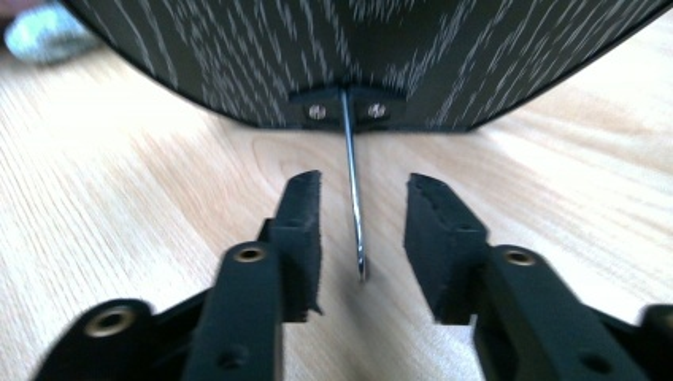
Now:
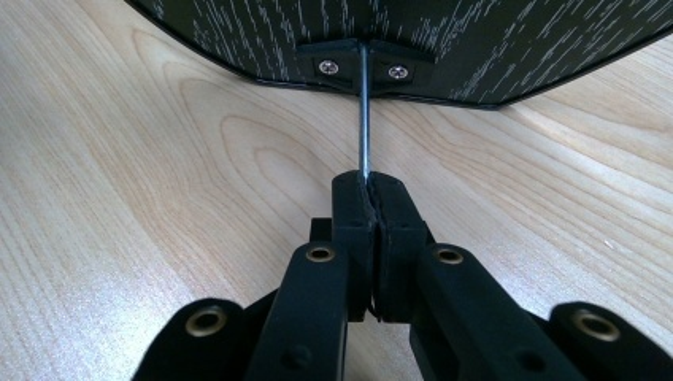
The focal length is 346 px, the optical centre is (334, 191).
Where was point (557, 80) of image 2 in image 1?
[515, 103]
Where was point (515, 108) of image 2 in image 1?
[484, 130]
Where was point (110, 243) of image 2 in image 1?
[168, 238]
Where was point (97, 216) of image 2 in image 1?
[158, 218]
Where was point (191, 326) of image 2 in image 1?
on the gripper
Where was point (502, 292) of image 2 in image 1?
on the gripper
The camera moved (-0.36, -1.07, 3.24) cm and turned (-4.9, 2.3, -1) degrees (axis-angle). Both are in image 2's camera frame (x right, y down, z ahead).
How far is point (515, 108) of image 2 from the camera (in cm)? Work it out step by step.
Same point in image 1: (484, 130)
Lens distortion: small
With the camera's turn undone = (484, 130) rotated by (4.9, -2.3, 1) degrees = (472, 103)
Parallax in x = 472 - 515 = -43 px
Pixels from centre = 472 - 334 = 138 px
Depth = (focal length · move right - pixels from centre · move ahead) / parallax = (346 · (-0.36) - 138 · 3.24) / (-43) = (-124.56 - 447.12) / (-43) = -571.68 / (-43) = 13.3 cm
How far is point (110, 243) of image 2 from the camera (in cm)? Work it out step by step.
Same point in image 1: (168, 238)
Lens distortion: small
With the camera's turn undone = (168, 238) rotated by (4.9, -2.3, 1) degrees = (151, 206)
Parallax in x = 151 - 110 = 41 px
Pixels from centre = 151 - 334 = -183 px
Depth = (focal length · move right - pixels from centre · move ahead) / parallax = (346 · (-0.36) - (-183) · 3.24) / 41 = (-124.56 - (-592.92)) / 41 = 468.36 / 41 = 11.4 cm
